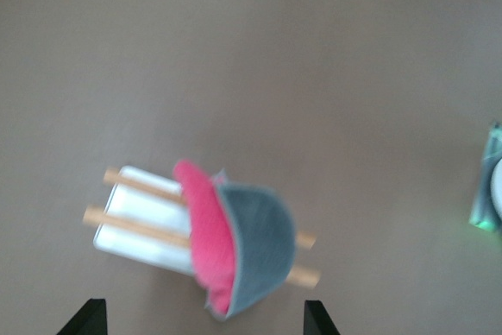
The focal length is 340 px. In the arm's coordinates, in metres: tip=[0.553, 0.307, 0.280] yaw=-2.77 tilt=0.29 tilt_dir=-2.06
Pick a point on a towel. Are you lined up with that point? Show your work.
Towel: pixel (243, 241)
Going straight down, the gripper lands at: (174, 249)
Offset right in the picture ≈ 0.056 m
Offset up in the picture ≈ 0.019 m
Picture right, in the arm's axes = (cos(yaw), sin(yaw)) = (cos(-2.77), sin(-2.77)) = (-0.932, -0.363)
Picture up, in the arm's axes = (-sin(yaw), cos(yaw)) = (0.363, -0.932)
Move = offset right × picture right + offset up × picture up = 0.056 × (-0.932, -0.363) + 0.019 × (0.363, -0.932) = (-0.045, -0.038) m
Goal = tip + move = (0.553, 0.307) + (-0.045, -0.038) = (0.508, 0.269) m
Distance to move = √((-0.045)² + (-0.038)²) = 0.059 m
Lined up (within 0.02 m)? 0.059 ≥ 0.02, so no
